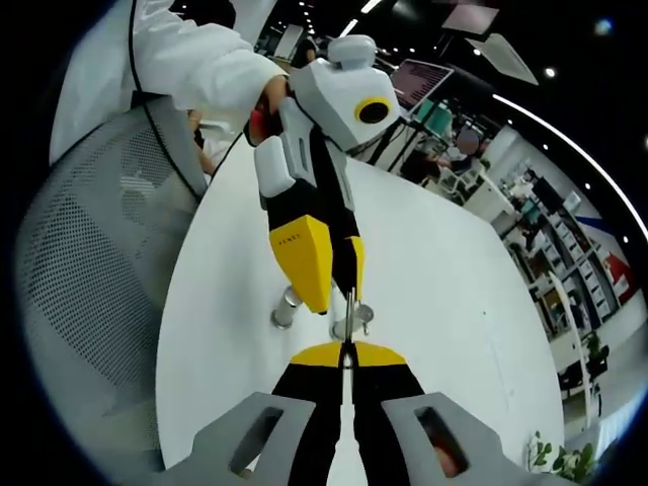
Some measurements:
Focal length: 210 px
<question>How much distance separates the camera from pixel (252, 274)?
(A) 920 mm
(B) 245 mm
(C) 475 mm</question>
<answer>(B) 245 mm</answer>
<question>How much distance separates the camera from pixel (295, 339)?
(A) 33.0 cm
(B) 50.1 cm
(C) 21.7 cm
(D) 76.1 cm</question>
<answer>(C) 21.7 cm</answer>
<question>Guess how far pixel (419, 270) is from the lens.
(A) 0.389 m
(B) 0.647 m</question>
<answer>(A) 0.389 m</answer>
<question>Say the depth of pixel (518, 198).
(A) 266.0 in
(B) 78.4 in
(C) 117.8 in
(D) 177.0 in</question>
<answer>(C) 117.8 in</answer>
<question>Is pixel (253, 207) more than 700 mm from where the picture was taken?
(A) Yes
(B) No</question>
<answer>(B) No</answer>
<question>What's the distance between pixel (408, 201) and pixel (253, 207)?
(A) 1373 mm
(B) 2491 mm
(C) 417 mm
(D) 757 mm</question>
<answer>(C) 417 mm</answer>
